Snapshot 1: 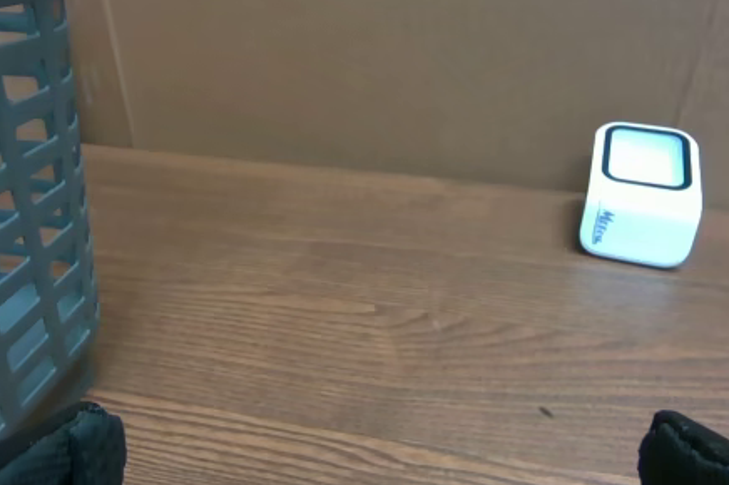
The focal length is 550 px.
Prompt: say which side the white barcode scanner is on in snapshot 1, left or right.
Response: Right

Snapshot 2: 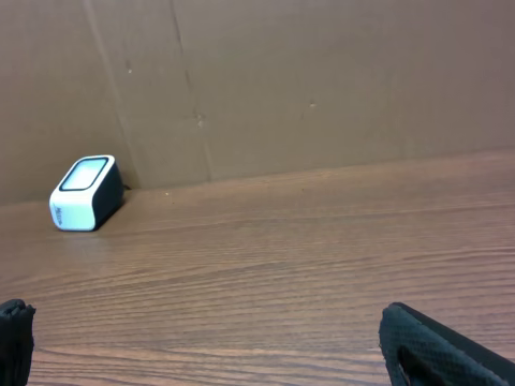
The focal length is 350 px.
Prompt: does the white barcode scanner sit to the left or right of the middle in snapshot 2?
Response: Left

